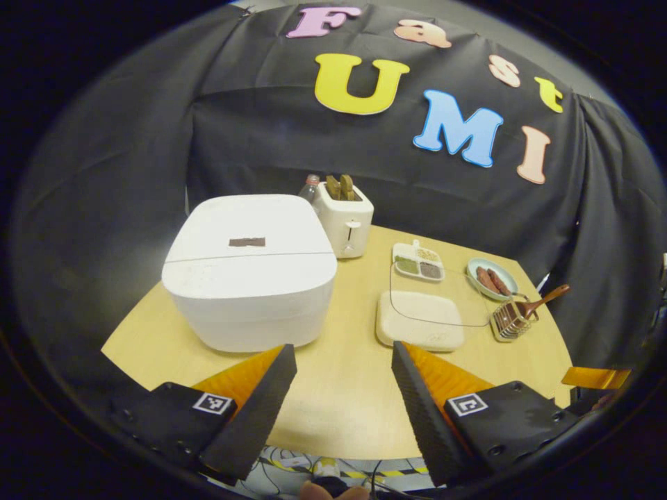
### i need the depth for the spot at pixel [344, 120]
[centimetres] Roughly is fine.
70

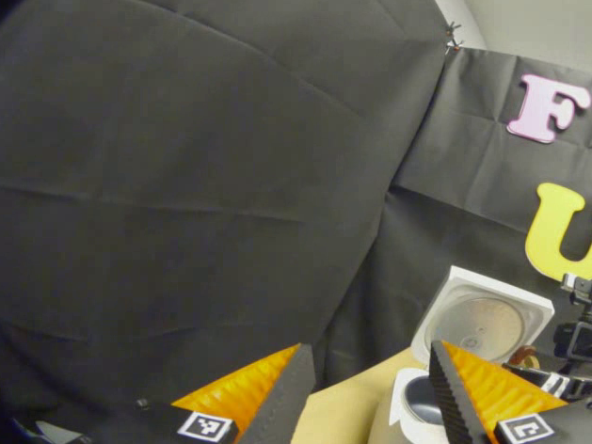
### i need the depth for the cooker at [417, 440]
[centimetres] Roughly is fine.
28

